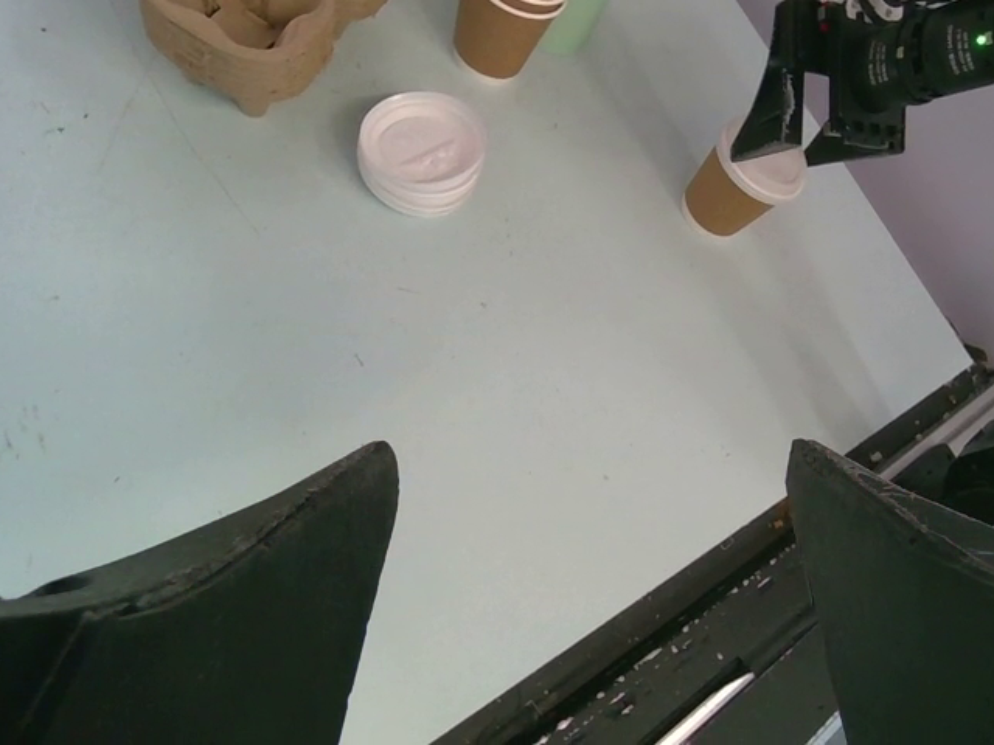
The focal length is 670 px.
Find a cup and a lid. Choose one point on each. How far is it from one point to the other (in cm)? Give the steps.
Cup: pixel (738, 190), depth ~ 57.6 cm
Lid: pixel (423, 132), depth ~ 51.3 cm
Difference in the image plane ~ 25.7 cm
Depth difference = 57.6 - 51.3 = 6.3 cm
Total distance = sqrt(difference in the image plane**2 + depth difference**2) = sqrt(25.7**2 + 6.3**2) = 26.5 cm
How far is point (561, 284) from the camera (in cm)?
55.4
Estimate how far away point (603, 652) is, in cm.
45.4
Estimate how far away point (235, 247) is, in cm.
44.9
